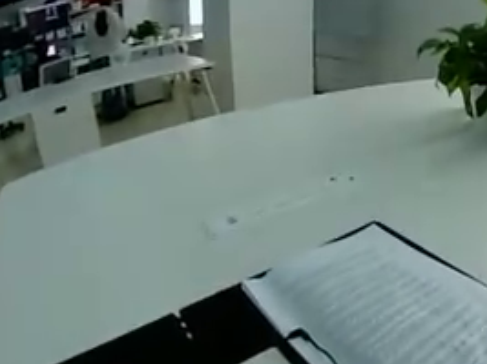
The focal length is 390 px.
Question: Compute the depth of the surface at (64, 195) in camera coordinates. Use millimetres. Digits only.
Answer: 783

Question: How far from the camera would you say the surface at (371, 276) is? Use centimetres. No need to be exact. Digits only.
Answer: 41

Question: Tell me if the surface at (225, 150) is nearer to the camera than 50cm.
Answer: no

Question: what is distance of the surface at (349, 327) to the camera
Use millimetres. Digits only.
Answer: 345

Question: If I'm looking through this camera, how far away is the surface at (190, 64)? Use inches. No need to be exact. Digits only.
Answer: 98

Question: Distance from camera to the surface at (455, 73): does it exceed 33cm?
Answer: yes

